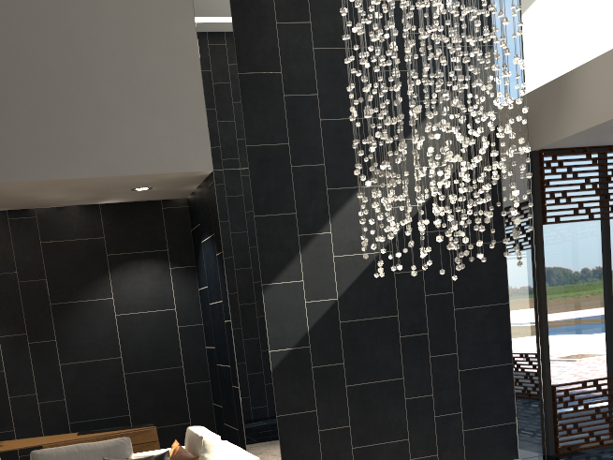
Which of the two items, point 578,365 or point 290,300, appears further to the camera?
point 578,365

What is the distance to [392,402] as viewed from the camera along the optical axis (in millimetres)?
7134

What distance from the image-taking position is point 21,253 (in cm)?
759

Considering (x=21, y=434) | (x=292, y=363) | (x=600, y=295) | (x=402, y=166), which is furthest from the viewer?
(x=600, y=295)

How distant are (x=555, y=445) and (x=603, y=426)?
1.98 feet

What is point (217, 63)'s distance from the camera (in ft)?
23.1

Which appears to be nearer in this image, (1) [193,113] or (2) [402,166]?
(2) [402,166]

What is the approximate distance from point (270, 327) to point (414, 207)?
168 cm

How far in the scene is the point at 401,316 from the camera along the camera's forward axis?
7257 millimetres

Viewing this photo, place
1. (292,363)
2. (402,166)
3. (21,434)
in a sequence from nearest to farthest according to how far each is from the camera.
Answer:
1. (402,166)
2. (292,363)
3. (21,434)

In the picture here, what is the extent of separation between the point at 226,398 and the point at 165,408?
88cm

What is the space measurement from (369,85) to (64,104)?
2.32 meters

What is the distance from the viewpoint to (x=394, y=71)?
6284 mm

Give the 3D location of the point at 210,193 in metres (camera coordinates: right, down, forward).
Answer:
(-0.81, -0.29, 7.10)

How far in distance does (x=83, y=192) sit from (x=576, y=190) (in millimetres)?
4407

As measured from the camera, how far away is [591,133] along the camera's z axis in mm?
7260

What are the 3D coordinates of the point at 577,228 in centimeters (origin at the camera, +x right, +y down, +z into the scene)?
(254, 0, 790)

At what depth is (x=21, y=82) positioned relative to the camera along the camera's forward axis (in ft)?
21.5

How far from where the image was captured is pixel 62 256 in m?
7.70

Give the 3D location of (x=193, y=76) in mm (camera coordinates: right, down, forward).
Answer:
(-900, -1163, 6959)

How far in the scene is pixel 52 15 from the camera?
21.9 ft

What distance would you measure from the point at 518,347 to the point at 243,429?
2726mm
